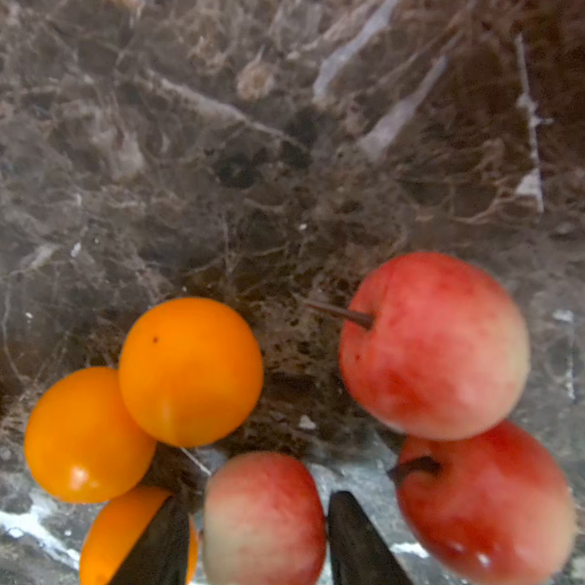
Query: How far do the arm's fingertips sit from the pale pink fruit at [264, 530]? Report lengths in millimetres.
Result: 15 millimetres.
